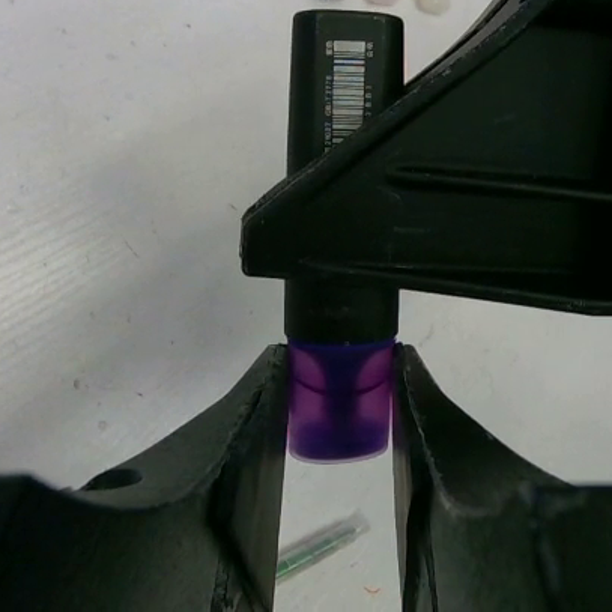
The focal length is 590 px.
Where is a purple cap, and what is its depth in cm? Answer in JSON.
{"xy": [339, 402], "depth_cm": 13.7}
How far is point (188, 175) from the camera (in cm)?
26.8
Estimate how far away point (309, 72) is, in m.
0.13
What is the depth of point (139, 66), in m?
0.27
